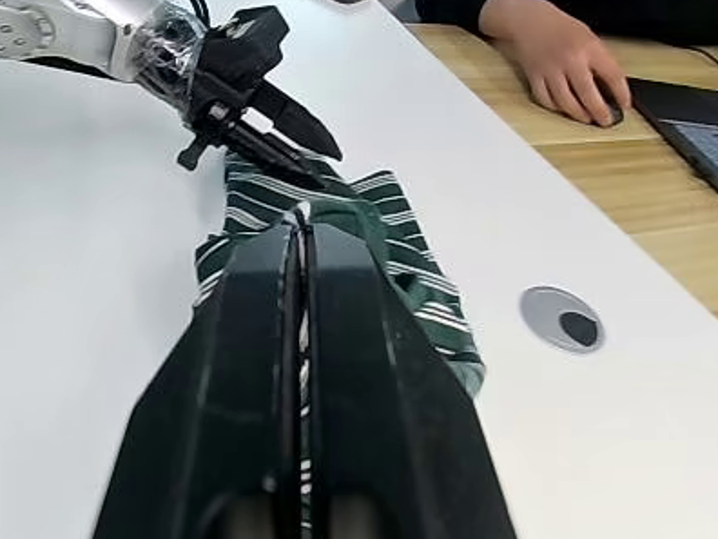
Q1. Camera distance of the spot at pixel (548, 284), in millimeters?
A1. Along the camera's viewing axis, the spot at pixel (548, 284) is 453mm out.

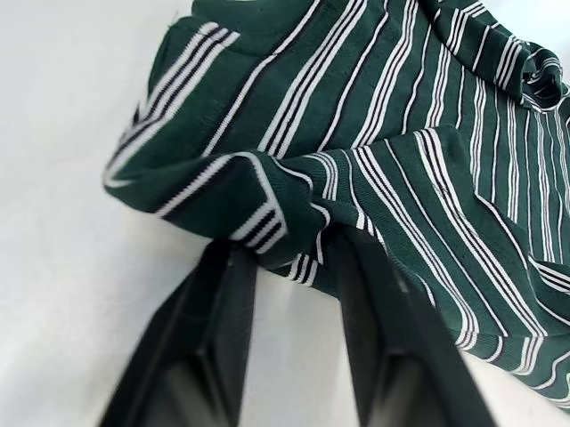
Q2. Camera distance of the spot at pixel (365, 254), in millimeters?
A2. Along the camera's viewing axis, the spot at pixel (365, 254) is 69mm out.

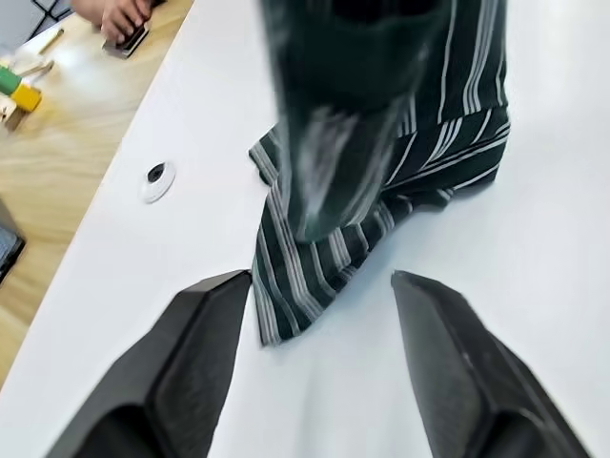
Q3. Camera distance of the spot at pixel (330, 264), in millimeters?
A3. Along the camera's viewing axis, the spot at pixel (330, 264) is 199mm out.

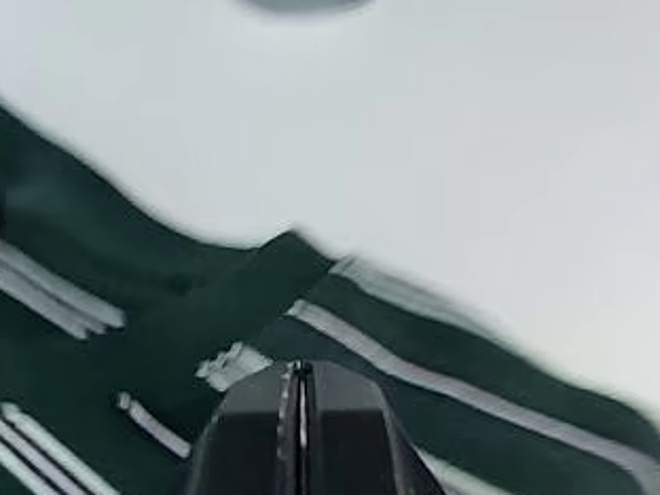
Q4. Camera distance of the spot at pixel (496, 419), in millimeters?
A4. Along the camera's viewing axis, the spot at pixel (496, 419) is 132mm out.

